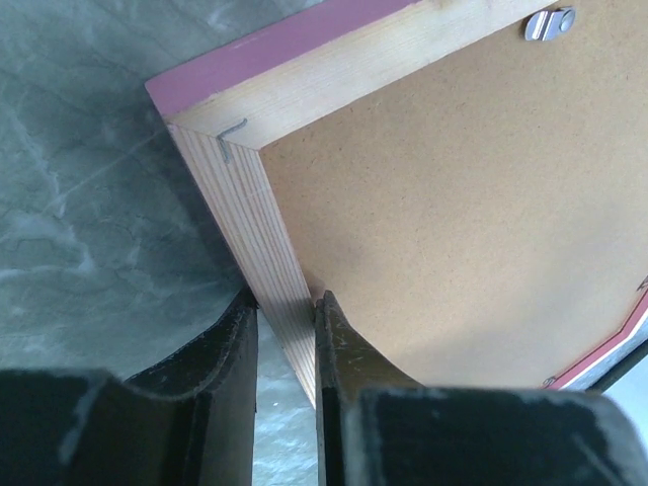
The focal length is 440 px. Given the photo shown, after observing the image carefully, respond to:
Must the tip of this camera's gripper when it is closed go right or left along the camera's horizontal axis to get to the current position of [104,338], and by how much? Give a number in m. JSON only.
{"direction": "left", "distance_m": 0.055}

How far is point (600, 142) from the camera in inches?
7.44

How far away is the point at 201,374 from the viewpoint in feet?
0.253

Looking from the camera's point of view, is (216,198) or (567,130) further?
(567,130)

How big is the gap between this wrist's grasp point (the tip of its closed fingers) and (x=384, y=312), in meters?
0.053

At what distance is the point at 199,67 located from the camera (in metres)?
0.091

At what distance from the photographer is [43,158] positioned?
3.56 inches

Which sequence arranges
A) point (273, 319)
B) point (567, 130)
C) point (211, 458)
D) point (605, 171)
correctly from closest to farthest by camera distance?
point (211, 458) → point (273, 319) → point (567, 130) → point (605, 171)

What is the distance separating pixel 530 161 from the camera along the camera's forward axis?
0.170m

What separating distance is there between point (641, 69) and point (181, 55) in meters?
0.172

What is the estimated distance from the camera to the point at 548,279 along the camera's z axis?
26.0 centimetres

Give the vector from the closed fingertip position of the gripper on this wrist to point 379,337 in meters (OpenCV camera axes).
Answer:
(0.036, 0.024, 0.050)

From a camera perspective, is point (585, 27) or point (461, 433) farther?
point (585, 27)

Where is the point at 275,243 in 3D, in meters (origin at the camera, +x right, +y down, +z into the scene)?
(-0.013, 0.000, 0.118)

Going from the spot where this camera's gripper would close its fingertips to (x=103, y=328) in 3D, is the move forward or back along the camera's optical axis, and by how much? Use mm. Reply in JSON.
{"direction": "back", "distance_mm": 23}

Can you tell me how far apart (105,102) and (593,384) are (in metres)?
0.779

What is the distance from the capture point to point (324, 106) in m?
0.097

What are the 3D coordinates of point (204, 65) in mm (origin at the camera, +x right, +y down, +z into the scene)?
(-25, -38, 92)

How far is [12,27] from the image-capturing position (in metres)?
0.075

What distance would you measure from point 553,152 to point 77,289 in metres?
0.174

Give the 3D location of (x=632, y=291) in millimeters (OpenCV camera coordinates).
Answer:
(262, 41, 377)

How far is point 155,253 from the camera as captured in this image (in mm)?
120

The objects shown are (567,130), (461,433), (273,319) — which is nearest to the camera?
(461,433)

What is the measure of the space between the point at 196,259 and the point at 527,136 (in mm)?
122

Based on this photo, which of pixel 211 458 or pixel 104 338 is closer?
pixel 211 458

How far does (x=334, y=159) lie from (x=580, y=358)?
43.9 centimetres

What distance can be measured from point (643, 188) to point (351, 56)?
227mm
